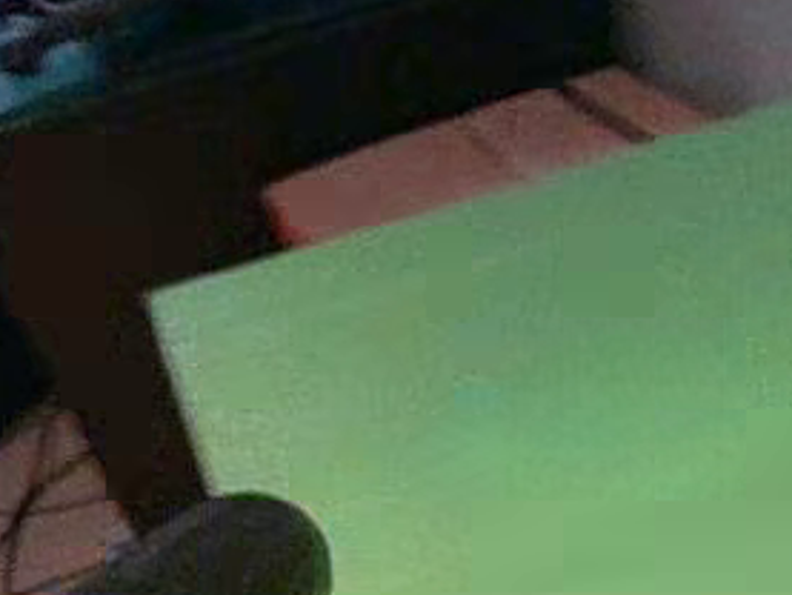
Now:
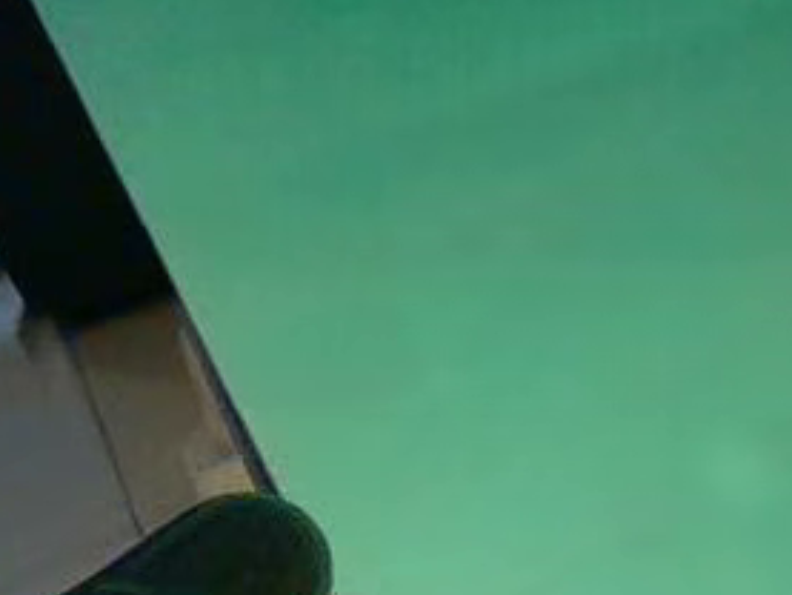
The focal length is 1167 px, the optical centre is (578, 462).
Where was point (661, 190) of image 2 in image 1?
out of view
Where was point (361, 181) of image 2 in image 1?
out of view
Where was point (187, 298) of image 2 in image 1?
out of view
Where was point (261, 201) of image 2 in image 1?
out of view
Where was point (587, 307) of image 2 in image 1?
out of view
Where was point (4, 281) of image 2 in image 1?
hidden
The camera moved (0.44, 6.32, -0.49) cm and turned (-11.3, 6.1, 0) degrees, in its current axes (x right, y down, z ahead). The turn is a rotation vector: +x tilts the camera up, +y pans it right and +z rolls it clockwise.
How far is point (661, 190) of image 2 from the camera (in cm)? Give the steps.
Same point in image 1: out of view, so can't triangulate
Estimated depth: about 36.5 cm
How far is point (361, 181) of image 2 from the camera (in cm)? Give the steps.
Same point in image 1: out of view, so can't triangulate
Estimated depth: about 37.4 cm
